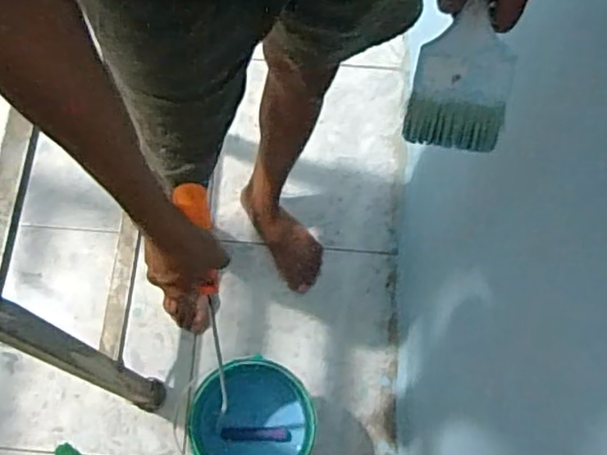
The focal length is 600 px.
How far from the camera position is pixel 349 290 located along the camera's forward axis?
1.137 metres

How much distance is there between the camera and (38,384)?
1020mm

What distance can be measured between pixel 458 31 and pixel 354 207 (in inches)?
28.68

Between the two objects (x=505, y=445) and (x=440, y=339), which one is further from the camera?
(x=440, y=339)

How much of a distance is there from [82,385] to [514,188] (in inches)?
30.57

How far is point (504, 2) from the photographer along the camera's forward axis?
455 mm

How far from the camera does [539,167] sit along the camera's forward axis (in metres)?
0.705

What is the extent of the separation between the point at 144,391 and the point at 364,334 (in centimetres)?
40.8

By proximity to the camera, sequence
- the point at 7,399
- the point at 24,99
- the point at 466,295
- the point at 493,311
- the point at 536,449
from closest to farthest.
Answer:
the point at 24,99 → the point at 536,449 → the point at 493,311 → the point at 466,295 → the point at 7,399

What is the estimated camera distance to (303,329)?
43.20 inches

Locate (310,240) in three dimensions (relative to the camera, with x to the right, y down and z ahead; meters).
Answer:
(0.009, 0.027, 1.152)

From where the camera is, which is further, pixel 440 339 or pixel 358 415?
pixel 358 415

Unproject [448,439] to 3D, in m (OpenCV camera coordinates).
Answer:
(0.191, 0.286, 0.820)

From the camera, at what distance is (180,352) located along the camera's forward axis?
3.506 feet

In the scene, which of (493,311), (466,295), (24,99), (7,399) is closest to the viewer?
(24,99)

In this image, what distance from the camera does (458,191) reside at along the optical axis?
36.84 inches

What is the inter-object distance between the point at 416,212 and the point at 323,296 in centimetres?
22.7

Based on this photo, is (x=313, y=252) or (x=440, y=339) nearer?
(x=440, y=339)

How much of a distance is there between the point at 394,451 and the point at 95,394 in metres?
0.534

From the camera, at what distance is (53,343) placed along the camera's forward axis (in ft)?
2.188

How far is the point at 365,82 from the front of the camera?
50.18 inches

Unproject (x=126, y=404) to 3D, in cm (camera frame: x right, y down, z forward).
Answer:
(-31.4, 31.4, 102.3)

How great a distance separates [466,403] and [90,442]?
629 millimetres
